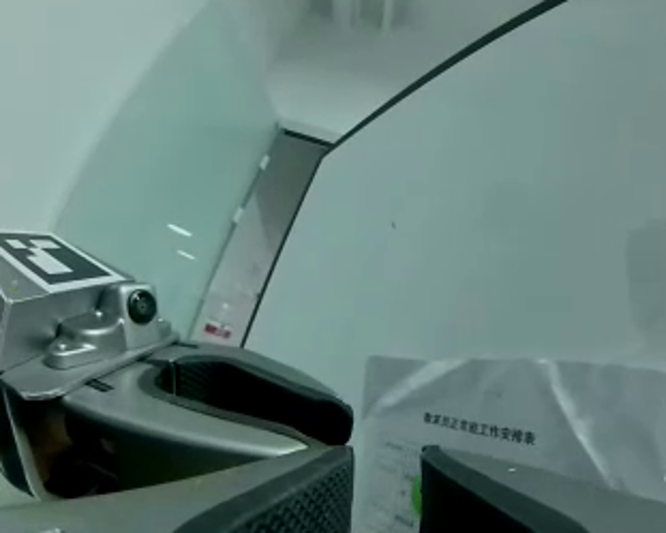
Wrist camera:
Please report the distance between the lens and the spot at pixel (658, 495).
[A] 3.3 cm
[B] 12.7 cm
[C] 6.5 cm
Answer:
[C]
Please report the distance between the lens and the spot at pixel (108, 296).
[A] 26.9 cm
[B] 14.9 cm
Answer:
[B]
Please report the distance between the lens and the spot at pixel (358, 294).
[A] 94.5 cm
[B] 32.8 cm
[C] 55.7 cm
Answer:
[B]
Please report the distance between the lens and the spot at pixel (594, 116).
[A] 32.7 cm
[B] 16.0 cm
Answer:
[B]
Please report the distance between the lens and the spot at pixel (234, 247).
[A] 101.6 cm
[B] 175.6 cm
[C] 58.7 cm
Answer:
[B]
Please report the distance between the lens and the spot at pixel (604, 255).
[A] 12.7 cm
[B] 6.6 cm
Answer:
[A]
